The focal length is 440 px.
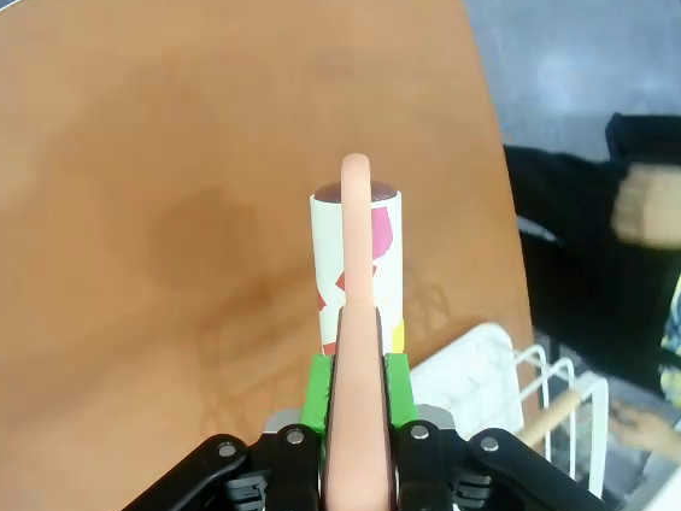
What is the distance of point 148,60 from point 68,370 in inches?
8.32

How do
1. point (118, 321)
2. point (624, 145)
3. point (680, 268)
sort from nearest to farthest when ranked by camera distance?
point (118, 321)
point (680, 268)
point (624, 145)

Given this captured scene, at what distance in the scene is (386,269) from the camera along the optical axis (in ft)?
0.576

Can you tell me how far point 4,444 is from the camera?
0.778 ft

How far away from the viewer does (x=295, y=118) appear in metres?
0.284

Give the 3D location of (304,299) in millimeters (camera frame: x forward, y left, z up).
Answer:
(312, 26, -31)

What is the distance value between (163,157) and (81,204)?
0.199ft

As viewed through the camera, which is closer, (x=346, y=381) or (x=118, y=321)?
(x=346, y=381)

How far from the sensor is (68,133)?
0.228 m

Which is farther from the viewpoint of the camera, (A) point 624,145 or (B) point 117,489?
(A) point 624,145

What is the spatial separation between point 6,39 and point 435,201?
1.108 feet

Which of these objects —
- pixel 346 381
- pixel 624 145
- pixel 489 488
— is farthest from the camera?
pixel 624 145

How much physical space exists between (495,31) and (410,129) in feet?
4.042

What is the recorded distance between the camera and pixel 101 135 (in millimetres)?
237

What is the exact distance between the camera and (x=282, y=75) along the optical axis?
27.5cm

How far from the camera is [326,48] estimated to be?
0.924 feet

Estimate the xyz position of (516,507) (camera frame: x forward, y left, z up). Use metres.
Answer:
(0.085, -0.041, -0.059)

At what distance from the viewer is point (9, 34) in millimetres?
194

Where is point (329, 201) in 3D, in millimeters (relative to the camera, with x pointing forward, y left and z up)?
(172, 4, 21)

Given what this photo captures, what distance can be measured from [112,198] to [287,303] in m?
0.140

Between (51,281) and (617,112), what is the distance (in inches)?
80.74

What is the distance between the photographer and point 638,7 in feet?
5.076
